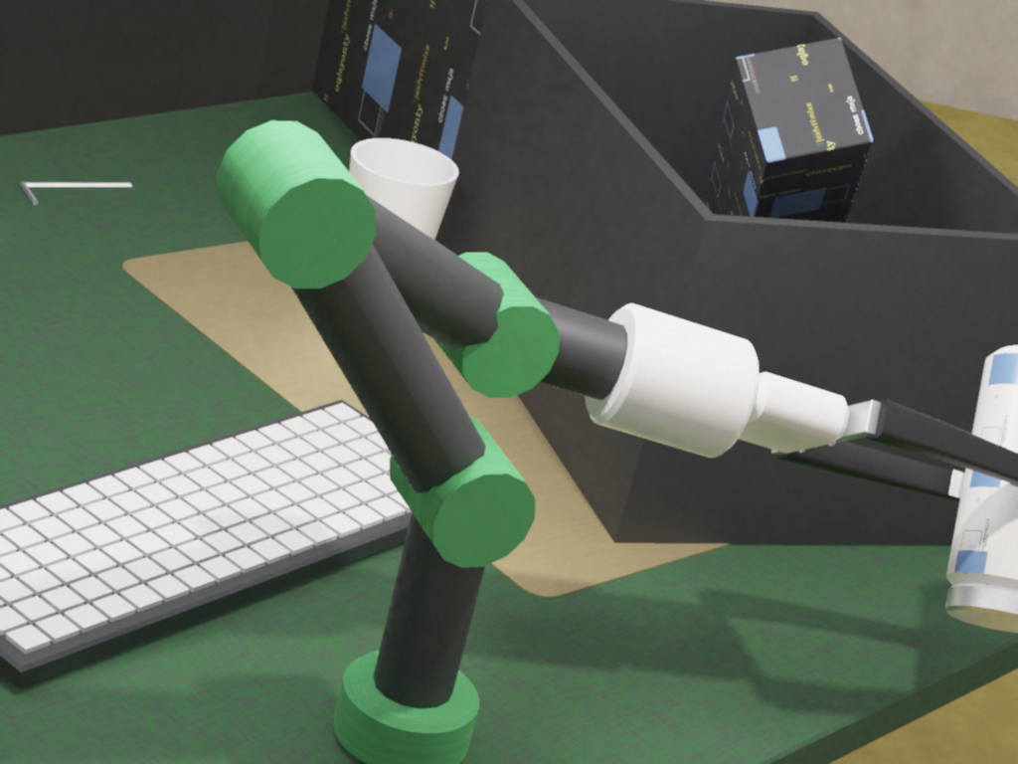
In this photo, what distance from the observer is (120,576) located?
1317 millimetres

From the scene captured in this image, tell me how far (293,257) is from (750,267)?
43.4 cm

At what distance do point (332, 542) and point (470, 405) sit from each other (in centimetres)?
24.2

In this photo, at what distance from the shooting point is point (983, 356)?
1522 mm

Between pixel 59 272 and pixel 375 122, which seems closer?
pixel 59 272

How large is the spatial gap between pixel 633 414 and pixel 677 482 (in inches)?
9.07

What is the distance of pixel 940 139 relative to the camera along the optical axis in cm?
163.6

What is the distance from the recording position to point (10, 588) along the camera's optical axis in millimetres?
1284

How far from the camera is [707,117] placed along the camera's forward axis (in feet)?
5.948

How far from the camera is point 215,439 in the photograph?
4.839 feet

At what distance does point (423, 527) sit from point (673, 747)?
0.226 metres

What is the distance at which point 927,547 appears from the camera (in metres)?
1.587

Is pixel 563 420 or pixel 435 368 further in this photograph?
pixel 563 420

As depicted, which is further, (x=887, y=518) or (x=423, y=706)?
(x=887, y=518)

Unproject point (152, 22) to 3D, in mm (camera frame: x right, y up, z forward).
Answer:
(-300, 302, 2063)

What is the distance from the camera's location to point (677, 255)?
1.433m

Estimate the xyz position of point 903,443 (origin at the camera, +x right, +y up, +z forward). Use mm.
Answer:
(206, -32, 1280)
